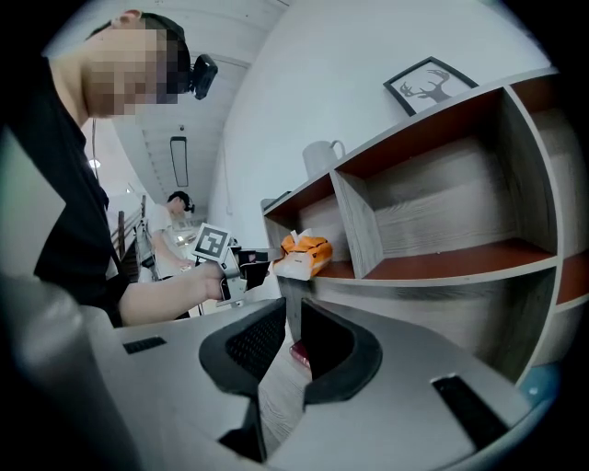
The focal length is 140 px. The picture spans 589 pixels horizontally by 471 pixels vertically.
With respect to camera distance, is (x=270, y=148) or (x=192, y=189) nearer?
(x=270, y=148)

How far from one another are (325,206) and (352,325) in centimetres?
39.3

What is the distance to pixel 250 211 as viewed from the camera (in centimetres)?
92.8

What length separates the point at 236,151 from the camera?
3.539 feet

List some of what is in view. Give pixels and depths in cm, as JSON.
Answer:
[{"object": "pack", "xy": [305, 252], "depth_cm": 28.4}]

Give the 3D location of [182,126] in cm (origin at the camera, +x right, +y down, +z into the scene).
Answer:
(-146.9, -140.8, 124.6)

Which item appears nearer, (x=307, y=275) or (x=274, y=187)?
(x=307, y=275)

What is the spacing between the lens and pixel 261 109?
67.1 cm

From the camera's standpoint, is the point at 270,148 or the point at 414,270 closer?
the point at 414,270

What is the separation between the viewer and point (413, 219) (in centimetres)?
24.1

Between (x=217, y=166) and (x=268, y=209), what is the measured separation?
205.6 centimetres

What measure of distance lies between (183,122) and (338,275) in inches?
91.66

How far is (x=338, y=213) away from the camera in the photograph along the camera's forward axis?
0.397 metres

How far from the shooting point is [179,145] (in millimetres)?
1215

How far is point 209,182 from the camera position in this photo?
2.747m

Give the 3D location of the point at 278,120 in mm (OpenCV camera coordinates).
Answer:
(-78, -541, 557)

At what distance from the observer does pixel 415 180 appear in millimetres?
224

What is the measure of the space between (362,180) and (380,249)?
170 millimetres
